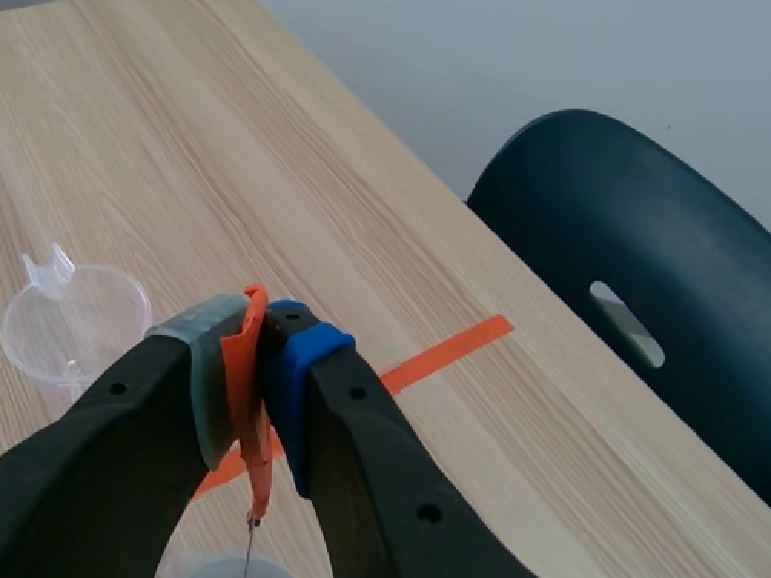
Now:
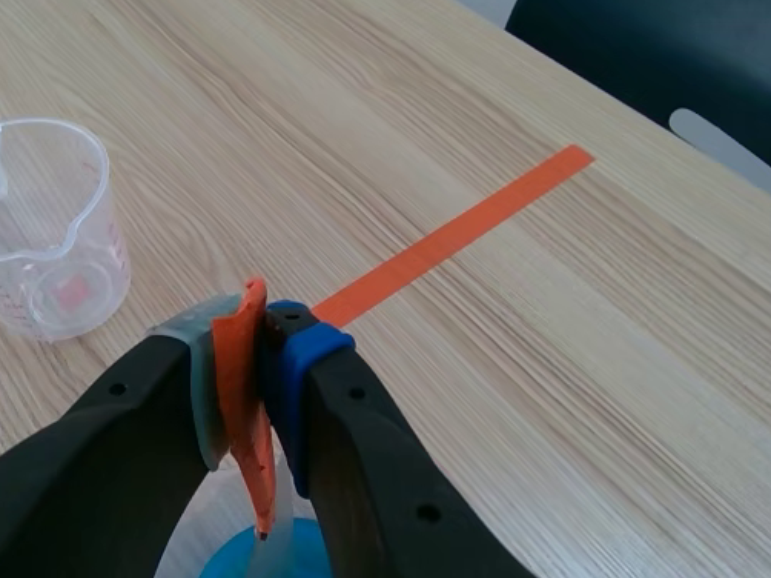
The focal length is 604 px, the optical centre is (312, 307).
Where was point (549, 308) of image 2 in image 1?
[456, 447]
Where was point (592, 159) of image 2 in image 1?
[511, 328]
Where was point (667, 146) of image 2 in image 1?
[570, 326]
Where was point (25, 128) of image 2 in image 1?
[92, 271]
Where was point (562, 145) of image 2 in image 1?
[491, 313]
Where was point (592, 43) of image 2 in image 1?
[537, 218]
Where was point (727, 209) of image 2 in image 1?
[604, 385]
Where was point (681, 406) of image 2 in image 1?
[536, 537]
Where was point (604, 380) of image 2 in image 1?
[485, 509]
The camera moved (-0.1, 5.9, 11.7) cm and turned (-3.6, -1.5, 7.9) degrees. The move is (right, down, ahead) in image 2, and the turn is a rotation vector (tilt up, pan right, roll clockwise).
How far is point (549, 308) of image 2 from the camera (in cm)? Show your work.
In image 1: (456, 447)
Lens distortion: small
Corrected for the turn = (456, 447) rotated by (3.6, 1.5, -7.9) degrees = (486, 386)
Shift in y = 386 - 308 = 78 px
Pixels from centre = 386 - 307 = 79 px
Depth = (focal length · move down - pixels from centre · move ahead) / shift = (604 · 5.9 - 79 · 11.7) / 78 = (3563.6 - 924.3) / 78 = 2639.3 / 78 = 33.8 cm
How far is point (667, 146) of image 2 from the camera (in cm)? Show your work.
In image 1: (570, 326)
Lens distortion: small
Corrected for the turn = (570, 326) rotated by (3.6, 1.5, -7.9) degrees = (587, 251)
Shift in y = 251 - 146 = 105 px
Pixels from centre = 251 - 307 = -56 px
Depth = (focal length · move down - pixels from centre · move ahead) / shift = (604 · 5.9 - (-56) · 11.7) / 105 = (3563.6 - (-655.2)) / 105 = 4218.8 / 105 = 40.2 cm
